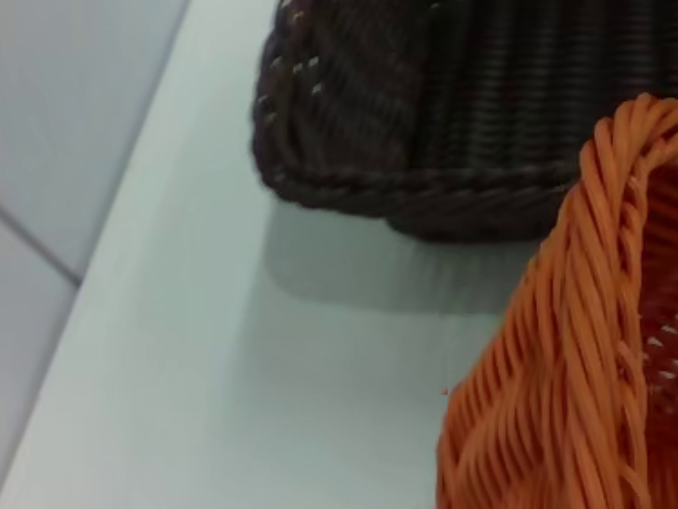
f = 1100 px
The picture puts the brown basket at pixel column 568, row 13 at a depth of 0.536 metres.
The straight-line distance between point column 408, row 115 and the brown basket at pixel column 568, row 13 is 0.090 metres.
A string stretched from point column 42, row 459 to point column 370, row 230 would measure 0.201 metres.
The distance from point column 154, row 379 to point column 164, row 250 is 0.078 metres.
